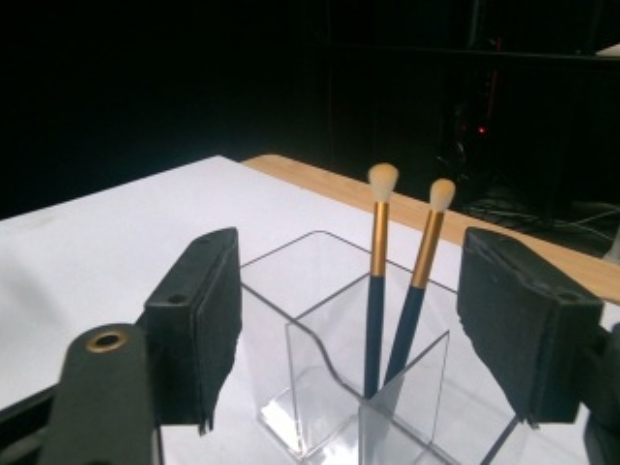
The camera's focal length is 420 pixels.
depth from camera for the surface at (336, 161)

The z-distance from the camera to the surface at (336, 161) is 5.5 ft.

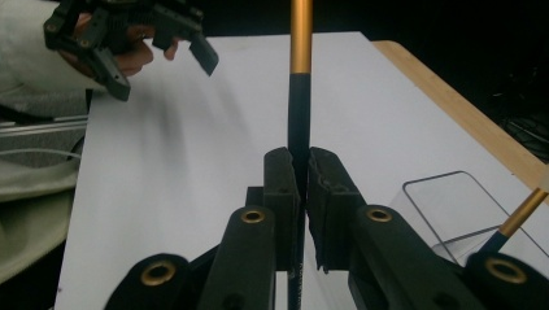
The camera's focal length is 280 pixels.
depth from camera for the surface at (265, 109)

The z-distance from the camera to the surface at (265, 109) is 1.3 ft.

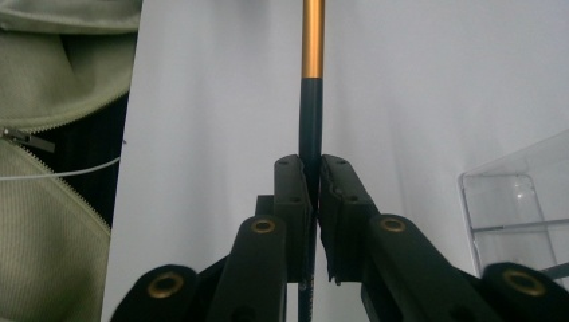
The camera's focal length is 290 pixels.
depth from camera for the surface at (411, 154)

The z-distance from the camera to the surface at (411, 154) is 0.7 ft.

